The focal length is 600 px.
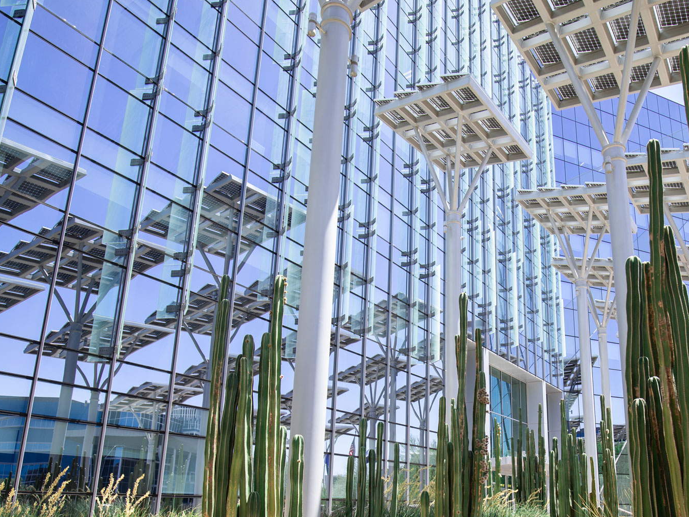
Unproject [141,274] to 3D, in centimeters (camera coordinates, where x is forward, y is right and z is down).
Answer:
(1141, -385, 31)

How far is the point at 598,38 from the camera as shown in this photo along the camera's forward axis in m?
10.7

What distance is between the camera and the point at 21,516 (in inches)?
280

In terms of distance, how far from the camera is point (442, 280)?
2268 cm

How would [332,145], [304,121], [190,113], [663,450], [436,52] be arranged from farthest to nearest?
[436,52]
[304,121]
[190,113]
[332,145]
[663,450]

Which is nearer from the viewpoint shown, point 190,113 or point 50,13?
point 50,13

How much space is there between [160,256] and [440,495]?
25.8 ft

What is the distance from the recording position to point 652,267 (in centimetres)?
321

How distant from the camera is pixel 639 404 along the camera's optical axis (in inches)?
127

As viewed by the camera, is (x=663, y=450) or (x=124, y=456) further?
(x=124, y=456)

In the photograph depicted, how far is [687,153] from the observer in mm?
13310

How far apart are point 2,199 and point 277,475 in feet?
23.7

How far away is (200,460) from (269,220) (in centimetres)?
563

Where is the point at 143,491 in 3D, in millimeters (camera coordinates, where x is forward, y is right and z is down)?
(10728, -3586, 4151)

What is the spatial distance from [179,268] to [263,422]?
7.77 meters

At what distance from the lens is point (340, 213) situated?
687 inches

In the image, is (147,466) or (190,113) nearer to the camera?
(147,466)

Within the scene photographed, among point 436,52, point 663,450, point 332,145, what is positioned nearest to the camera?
point 663,450

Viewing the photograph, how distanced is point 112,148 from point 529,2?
315 inches

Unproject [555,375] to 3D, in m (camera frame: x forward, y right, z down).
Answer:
(32.02, 11.25, 6.27)

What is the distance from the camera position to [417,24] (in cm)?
2295

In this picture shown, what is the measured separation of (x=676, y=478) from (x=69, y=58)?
11.4 metres

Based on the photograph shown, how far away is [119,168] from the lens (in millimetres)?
11464
